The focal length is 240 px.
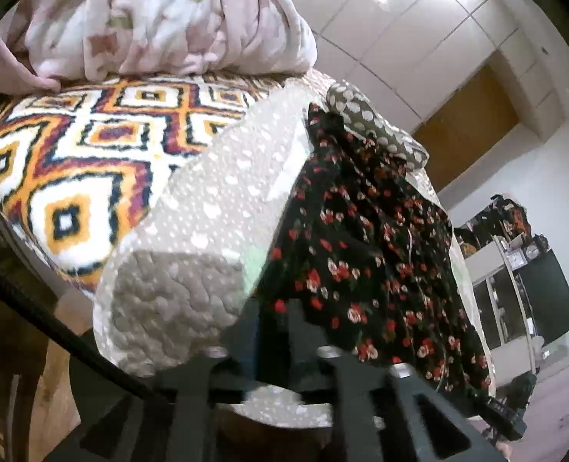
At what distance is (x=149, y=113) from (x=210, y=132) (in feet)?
0.296

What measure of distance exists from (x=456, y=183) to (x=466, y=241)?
123.6cm

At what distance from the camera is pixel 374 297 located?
25.1 cm

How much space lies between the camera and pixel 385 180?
1.404ft

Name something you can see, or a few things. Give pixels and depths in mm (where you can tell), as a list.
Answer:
- bright geometric blanket (69,160)
- quilted bedspread (103,131): 185 mm
- pink floral duvet (169,30)
- polka-dot pillow (357,107): 615 mm

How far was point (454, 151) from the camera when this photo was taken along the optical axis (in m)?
2.538

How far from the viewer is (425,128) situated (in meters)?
2.454

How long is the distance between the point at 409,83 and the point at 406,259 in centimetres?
227.4

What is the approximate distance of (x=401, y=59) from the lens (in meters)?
1.582

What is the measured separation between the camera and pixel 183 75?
1.129 feet

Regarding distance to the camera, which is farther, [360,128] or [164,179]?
[360,128]

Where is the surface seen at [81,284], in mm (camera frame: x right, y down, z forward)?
(-141, 35, 116)

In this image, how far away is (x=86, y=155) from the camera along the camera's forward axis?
0.512ft

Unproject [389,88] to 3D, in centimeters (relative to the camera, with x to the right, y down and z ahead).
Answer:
(102.1, -139.3, 183.3)

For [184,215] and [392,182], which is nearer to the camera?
[184,215]

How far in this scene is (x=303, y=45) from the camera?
517 millimetres

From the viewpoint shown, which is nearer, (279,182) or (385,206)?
(279,182)

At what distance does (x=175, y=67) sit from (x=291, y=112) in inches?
10.28
